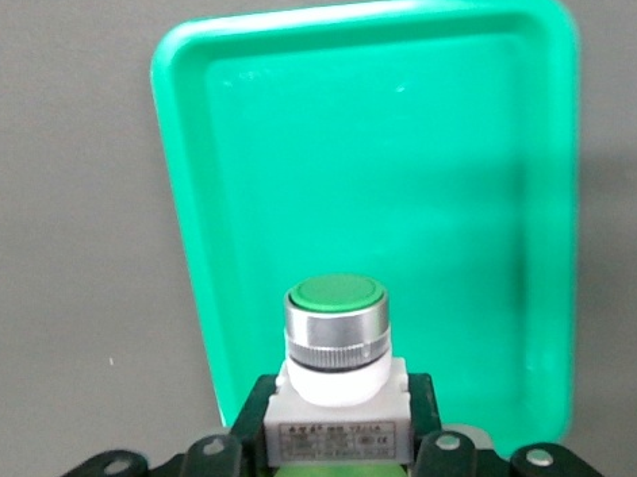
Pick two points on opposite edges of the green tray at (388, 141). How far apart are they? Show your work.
Real size ≈ 26.3 cm
Edge pixels: (180, 219), (575, 219)
Size in pixels = 575 - 180 = 395 px
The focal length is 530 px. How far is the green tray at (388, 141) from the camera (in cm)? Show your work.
Depth = focal length × real size / size in pixels = 530 × 26.3 / 395 = 35.3 cm
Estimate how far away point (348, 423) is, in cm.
13.2
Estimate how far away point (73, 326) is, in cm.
41.8
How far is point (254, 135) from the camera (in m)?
0.36
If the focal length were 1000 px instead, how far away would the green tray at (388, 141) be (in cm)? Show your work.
Depth = focal length × real size / size in pixels = 1000 × 26.3 / 395 = 66.6 cm
